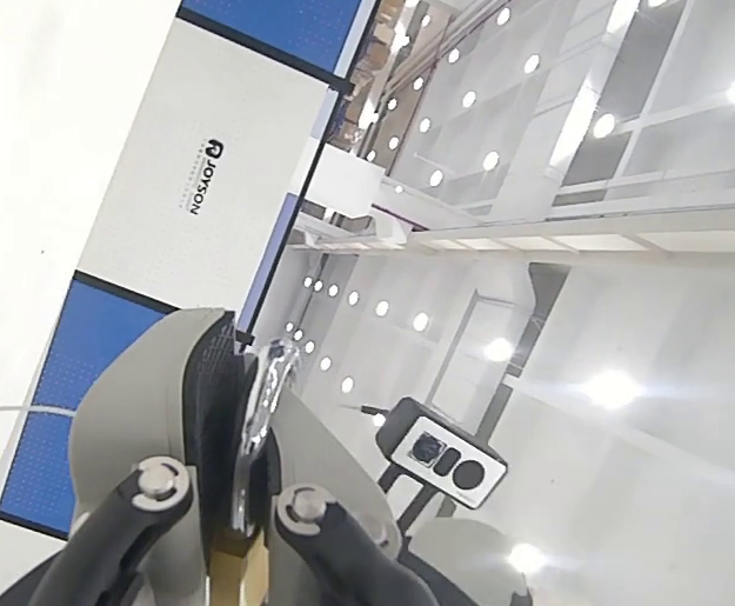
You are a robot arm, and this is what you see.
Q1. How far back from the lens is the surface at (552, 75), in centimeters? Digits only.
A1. 912.1

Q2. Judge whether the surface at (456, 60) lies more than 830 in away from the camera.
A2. No.

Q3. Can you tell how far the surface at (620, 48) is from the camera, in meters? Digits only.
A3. 8.905

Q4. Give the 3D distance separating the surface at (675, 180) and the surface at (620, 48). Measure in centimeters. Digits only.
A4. 216.3

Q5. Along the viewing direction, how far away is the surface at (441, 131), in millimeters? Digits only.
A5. 10372

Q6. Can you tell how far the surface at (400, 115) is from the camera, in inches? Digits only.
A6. 412.6

